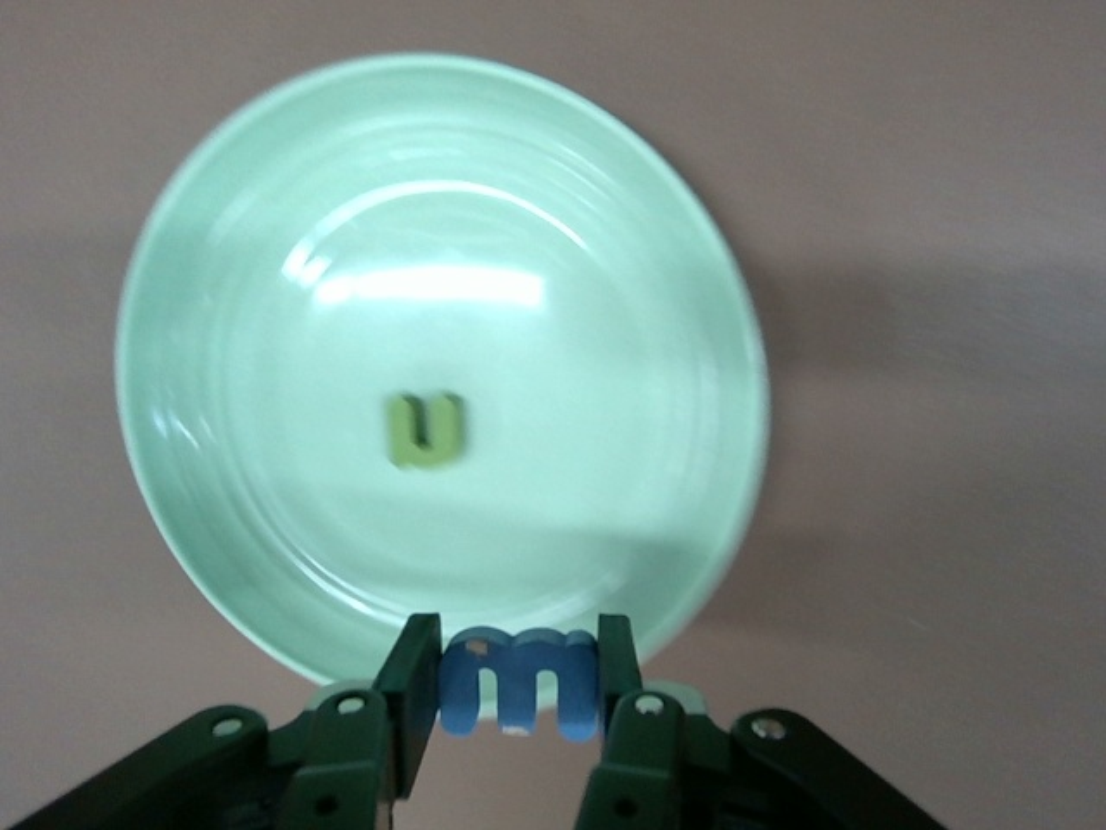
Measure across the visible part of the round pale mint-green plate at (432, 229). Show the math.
Real span ≈ 19.7 cm
Edge pixels: (119, 386), (760, 337)
Apparent span = √((760 - 119)² + (386 - 337)²) = 643 px
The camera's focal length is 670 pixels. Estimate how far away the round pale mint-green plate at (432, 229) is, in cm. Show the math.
Distance = focal length · real span / apparent span = 670 · 19.7 / 643 = 20.5 cm
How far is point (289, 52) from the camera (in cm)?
21.1
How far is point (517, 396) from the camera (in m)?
0.217
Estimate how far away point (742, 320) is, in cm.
18.2
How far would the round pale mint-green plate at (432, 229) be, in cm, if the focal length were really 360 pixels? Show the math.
Distance = focal length · real span / apparent span = 360 · 19.7 / 643 = 11.0 cm
